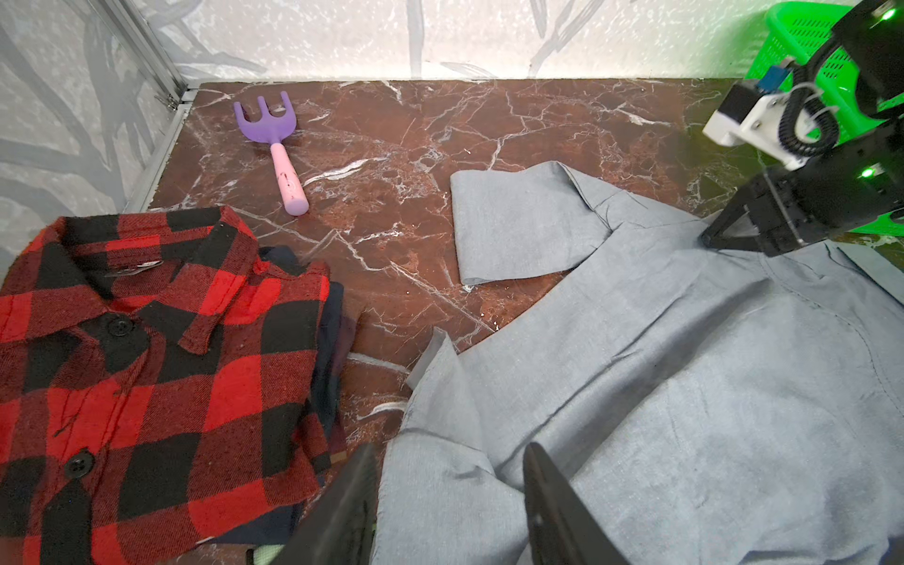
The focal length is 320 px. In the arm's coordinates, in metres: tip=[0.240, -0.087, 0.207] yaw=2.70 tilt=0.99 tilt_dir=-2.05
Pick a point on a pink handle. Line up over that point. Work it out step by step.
Pink handle: at (296, 205)
Where the gripper would land: (431, 473)
Error right in the picture ~ -0.162 m
Error up in the picture ~ 0.254 m
Picture right, in the arm's axes = (cos(yaw), sin(yaw)) = (cos(2.70), sin(2.70)) = (-0.904, 0.427)
Picture up, in the arm's axes = (-sin(yaw), cos(yaw)) = (-0.427, -0.904)
Move = error right * picture right + error up * picture up = -0.162 * (-0.904, 0.427) + 0.254 * (-0.427, -0.904) = (0.038, -0.299) m
Target = tip + move = (0.240, -0.087) + (0.038, -0.299) = (0.278, -0.386) m
Length of the move = sqrt(0.038**2 + (-0.299)**2) = 0.301 m
Lined up before the move (within 0.02 m)? 0.301 >= 0.02, so no
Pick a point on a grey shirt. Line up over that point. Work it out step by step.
Grey shirt: at (701, 375)
Where the gripper would land: (431, 473)
Error right in the picture ~ 0.247 m
Error up in the picture ~ 0.071 m
Picture right, in the arm's axes = (cos(yaw), sin(yaw)) = (cos(2.70), sin(2.70)) = (-0.904, 0.427)
Picture up, in the arm's axes = (-sin(yaw), cos(yaw)) = (-0.427, -0.904)
Move = error right * picture right + error up * picture up = 0.247 * (-0.904, 0.427) + 0.071 * (-0.427, -0.904) = (-0.254, 0.041) m
Target = tip + move = (0.240, -0.087) + (-0.254, 0.041) = (-0.014, -0.046) m
Length of the move = sqrt((-0.254)**2 + 0.041**2) = 0.257 m
Lined up before the move (within 0.02 m)? 0.257 >= 0.02, so no
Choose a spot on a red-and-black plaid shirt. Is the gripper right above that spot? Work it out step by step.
Red-and-black plaid shirt: at (161, 434)
Where the gripper would land: (431, 473)
Error right in the picture ~ -0.171 m
Error up in the picture ~ 0.020 m
Picture right, in the arm's axes = (cos(yaw), sin(yaw)) = (cos(2.70), sin(2.70)) = (-0.904, 0.427)
Picture up, in the arm's axes = (-sin(yaw), cos(yaw)) = (-0.427, -0.904)
Move = error right * picture right + error up * picture up = -0.171 * (-0.904, 0.427) + 0.020 * (-0.427, -0.904) = (0.146, -0.091) m
Target = tip + move = (0.240, -0.087) + (0.146, -0.091) = (0.386, -0.178) m
Length of the move = sqrt(0.146**2 + (-0.091)**2) = 0.172 m
Lined up (within 0.02 m)? 0.172 >= 0.02, so no
